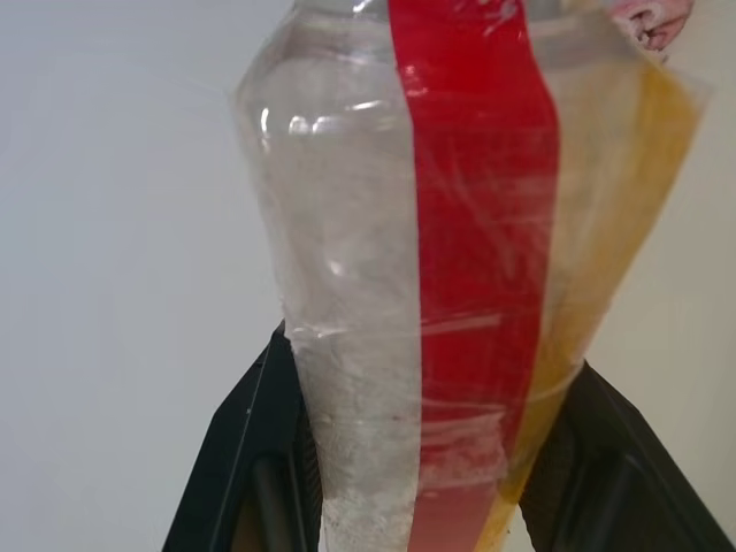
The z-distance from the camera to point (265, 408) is 7 centimeters.
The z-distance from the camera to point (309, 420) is 7 centimeters.
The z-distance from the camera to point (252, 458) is 6 centimeters.
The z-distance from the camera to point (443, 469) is 7 centimeters.
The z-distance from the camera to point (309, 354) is 7 centimeters.
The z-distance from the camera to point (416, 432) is 7 centimeters.
